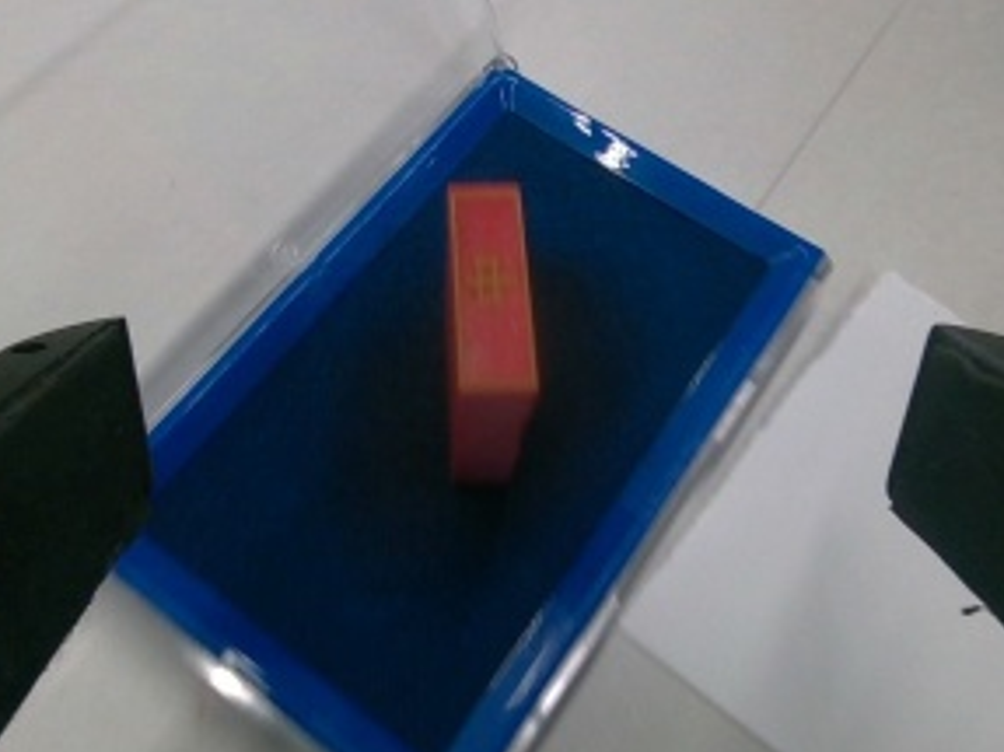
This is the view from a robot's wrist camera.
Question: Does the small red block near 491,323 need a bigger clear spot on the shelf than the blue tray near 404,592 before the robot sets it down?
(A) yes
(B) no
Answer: (B) no

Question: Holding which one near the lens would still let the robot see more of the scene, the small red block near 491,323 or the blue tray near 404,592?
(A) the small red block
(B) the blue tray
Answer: (A) the small red block

